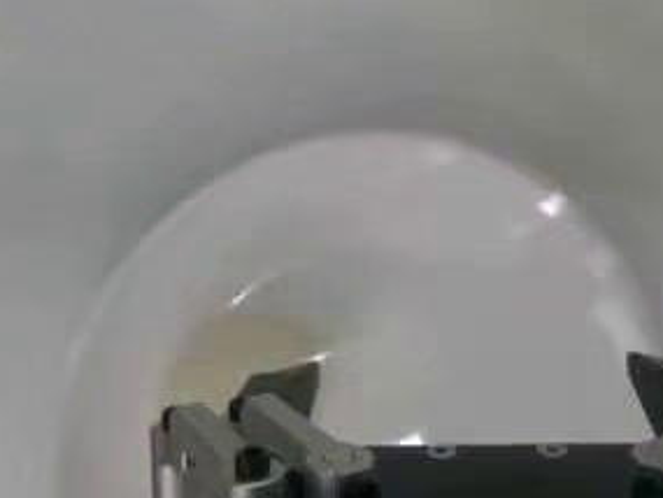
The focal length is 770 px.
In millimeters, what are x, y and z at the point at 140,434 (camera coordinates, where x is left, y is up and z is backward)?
(91, -90, -399)

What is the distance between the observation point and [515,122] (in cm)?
41.2

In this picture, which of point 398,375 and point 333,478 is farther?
point 398,375

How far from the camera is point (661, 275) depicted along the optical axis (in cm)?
43.0

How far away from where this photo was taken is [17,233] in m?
0.390

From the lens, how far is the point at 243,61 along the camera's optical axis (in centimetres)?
39.2

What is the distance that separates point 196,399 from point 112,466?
0.049 m

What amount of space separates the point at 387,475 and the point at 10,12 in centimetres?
31.3

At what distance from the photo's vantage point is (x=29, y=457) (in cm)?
40.3

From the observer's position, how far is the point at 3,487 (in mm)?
403

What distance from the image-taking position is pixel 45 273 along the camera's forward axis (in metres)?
0.393

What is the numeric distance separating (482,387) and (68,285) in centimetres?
21.9

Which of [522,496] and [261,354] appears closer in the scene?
[522,496]

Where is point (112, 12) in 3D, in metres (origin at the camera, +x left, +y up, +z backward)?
(0.105, 0.115, -0.384)

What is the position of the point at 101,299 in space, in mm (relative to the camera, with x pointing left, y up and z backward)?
(106, -23, -380)

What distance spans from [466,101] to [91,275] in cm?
21.0

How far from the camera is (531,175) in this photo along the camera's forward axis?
0.392 metres

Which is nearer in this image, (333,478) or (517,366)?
(333,478)

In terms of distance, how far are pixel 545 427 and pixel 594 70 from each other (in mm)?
203

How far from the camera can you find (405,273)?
0.408 metres

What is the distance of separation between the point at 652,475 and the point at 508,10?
12.28 inches
